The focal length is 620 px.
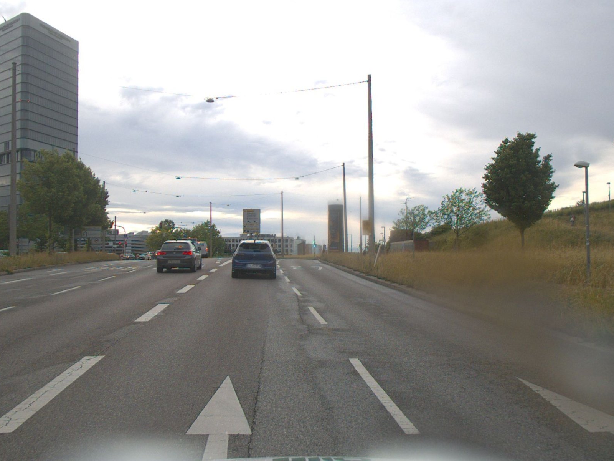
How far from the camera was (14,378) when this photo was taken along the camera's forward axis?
20.9 ft

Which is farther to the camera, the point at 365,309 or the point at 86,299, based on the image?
the point at 86,299

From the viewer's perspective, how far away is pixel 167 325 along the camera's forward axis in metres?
10.1

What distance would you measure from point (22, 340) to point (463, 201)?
41.7m

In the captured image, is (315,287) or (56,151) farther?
(56,151)

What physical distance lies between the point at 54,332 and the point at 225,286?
9214mm

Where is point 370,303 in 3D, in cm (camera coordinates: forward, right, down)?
(1429, 146, 159)

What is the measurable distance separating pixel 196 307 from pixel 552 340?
269 inches

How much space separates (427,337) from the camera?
920 centimetres

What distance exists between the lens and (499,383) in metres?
6.37

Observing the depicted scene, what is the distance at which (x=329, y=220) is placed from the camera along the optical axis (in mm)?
57748

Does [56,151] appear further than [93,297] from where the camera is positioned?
Yes

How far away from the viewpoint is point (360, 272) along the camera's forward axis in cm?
2690

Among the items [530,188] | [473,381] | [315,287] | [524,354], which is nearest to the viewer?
[473,381]

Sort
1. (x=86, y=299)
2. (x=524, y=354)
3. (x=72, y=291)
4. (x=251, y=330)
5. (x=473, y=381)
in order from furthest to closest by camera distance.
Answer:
(x=72, y=291)
(x=86, y=299)
(x=251, y=330)
(x=524, y=354)
(x=473, y=381)

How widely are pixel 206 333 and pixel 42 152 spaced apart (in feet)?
147

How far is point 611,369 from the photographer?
7174mm

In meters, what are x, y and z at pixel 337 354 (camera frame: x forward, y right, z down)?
(7.76, 0.39, 1.47)

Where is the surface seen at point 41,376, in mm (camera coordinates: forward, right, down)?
(6424, -2785, 1458)

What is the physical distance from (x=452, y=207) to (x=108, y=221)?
4293 cm

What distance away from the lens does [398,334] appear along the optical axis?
31.1ft

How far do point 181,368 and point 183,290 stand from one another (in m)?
9.95

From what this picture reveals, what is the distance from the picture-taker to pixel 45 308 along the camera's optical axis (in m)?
12.7
